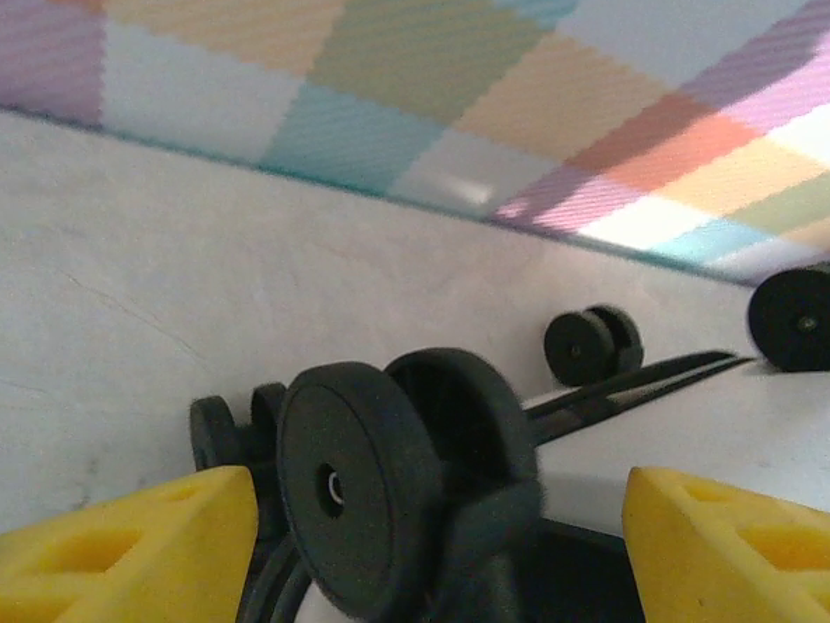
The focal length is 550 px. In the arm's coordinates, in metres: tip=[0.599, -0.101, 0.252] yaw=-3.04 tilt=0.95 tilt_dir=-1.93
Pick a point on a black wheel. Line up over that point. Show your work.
Black wheel: at (346, 490)
Spot straight below the gripper: (384, 497)
Error right in the picture ≈ -0.002 m
Error up in the picture ≈ 0.001 m
Picture right, in the arm's axes = (cos(yaw), sin(yaw)) = (cos(-3.04), sin(-3.04)) = (-0.995, -0.101)
Picture up, in the arm's axes = (-sin(yaw), cos(yaw)) = (0.101, -0.995)
Move = error right · picture right + error up · picture up = -0.002 · (-0.995, -0.101) + 0.001 · (0.101, -0.995) = (0.002, -0.001) m
Target = tip + move = (0.599, -0.101) + (0.002, -0.001) = (0.601, -0.102) m
Length of the move = √(0.002² + (-0.001)²) = 0.002 m
Lined up before the move (within 0.02 m)? 0.002 < 0.02, so yes
